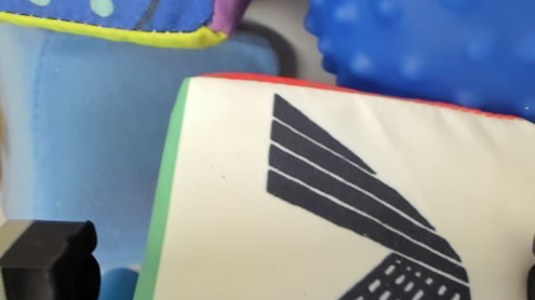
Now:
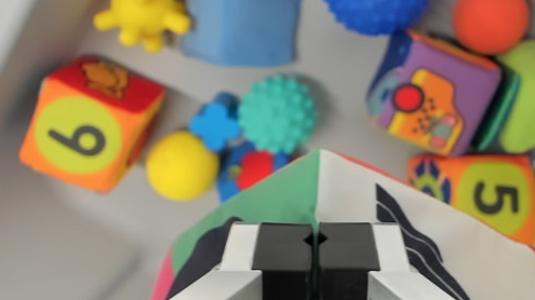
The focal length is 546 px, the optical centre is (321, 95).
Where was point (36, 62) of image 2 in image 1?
out of view
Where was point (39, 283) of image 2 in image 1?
out of view
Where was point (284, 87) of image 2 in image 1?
out of view
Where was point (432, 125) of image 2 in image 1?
out of view
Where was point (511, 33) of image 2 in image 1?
out of view
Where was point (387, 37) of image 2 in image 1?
hidden
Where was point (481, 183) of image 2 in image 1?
out of view
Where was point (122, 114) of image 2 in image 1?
out of view
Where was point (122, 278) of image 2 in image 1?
out of view
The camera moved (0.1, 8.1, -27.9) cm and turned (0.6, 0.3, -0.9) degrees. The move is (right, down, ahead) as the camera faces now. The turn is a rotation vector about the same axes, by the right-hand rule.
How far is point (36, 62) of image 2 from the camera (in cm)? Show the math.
Match in image 1: out of view, so can't triangulate
Estimated depth ~ 43.3 cm
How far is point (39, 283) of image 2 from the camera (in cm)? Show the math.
Match in image 1: out of view, so can't triangulate
Estimated depth ~ 49.0 cm
